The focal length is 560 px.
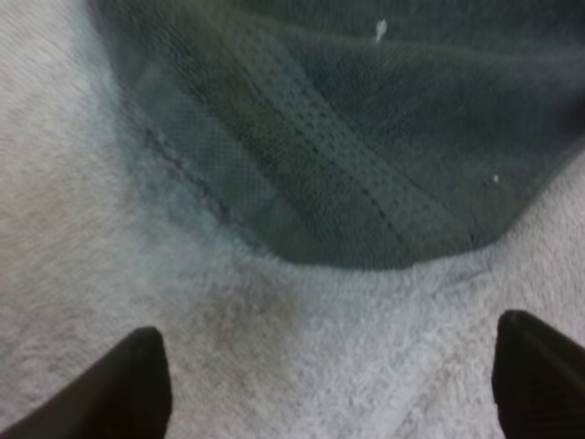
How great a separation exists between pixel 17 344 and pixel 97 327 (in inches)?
0.73

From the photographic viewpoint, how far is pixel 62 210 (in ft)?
0.487

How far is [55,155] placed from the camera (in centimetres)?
15.2

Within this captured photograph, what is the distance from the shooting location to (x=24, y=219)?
0.476 feet

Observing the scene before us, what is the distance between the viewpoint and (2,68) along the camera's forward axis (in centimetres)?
15.4

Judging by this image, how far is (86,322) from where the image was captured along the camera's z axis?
14.3 centimetres

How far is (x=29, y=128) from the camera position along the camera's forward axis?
0.152 metres

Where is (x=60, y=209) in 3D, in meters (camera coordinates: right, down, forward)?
(-0.065, -0.005, 0.148)

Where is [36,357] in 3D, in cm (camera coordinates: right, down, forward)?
(-6.6, 3.1, 13.8)

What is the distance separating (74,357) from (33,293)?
19 millimetres

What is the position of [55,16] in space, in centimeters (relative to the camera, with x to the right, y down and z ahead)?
(-7.3, -6.2, 16.3)

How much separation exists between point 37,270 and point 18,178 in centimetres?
2.5

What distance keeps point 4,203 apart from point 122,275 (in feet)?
0.115

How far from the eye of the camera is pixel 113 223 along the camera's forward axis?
15.2cm

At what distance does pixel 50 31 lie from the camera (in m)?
0.162

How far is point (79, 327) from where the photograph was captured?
14.2 centimetres

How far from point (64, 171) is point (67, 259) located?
24 mm
